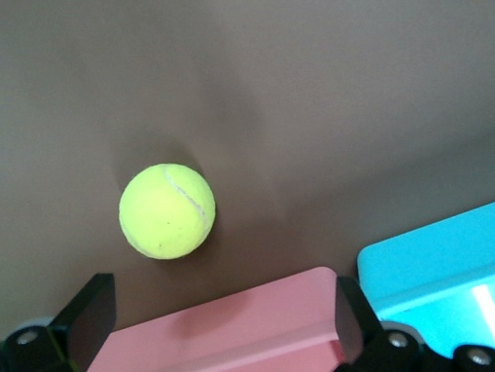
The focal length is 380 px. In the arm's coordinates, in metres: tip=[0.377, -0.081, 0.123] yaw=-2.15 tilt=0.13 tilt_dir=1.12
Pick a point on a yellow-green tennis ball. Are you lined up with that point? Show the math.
Yellow-green tennis ball: pixel (167, 208)
Spot straight below the gripper: (258, 204)
Gap right in the image ~ -0.055 m
Gap up in the image ~ 0.009 m
Image right, in the arm's axes = (cos(yaw), sin(yaw)) = (cos(-2.15), sin(-2.15)) = (-0.547, -0.837)
Image up, in the arm's axes = (-sin(yaw), cos(yaw)) = (0.837, -0.547)
Move = gap right * image right + gap up * image up = -0.055 * (-0.547, -0.837) + 0.009 * (0.837, -0.547) = (0.038, 0.041) m
New position = tip + move = (0.377, -0.081) + (0.038, 0.041) = (0.415, -0.040) m
Length of the move = sqrt(0.038**2 + 0.041**2) = 0.056 m
Lined up (within 0.02 m)? 0.056 >= 0.02, so no
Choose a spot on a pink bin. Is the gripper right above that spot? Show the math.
Pink bin: pixel (271, 330)
Spot straight below the gripper: (258, 204)
Gap right in the image ~ 0.015 m
Gap up in the image ~ -0.051 m
Image right, in the arm's axes = (cos(yaw), sin(yaw)) = (cos(-2.15), sin(-2.15)) = (-0.547, -0.837)
Image up, in the arm's axes = (-sin(yaw), cos(yaw)) = (0.837, -0.547)
Move = gap right * image right + gap up * image up = 0.015 * (-0.547, -0.837) + (-0.051) * (0.837, -0.547) = (-0.051, 0.015) m
New position = tip + move = (0.377, -0.081) + (-0.051, 0.015) = (0.326, -0.066) m
Length of the move = sqrt((-0.051)**2 + 0.015**2) = 0.053 m
Lined up (within 0.02 m)? 0.053 >= 0.02, so no
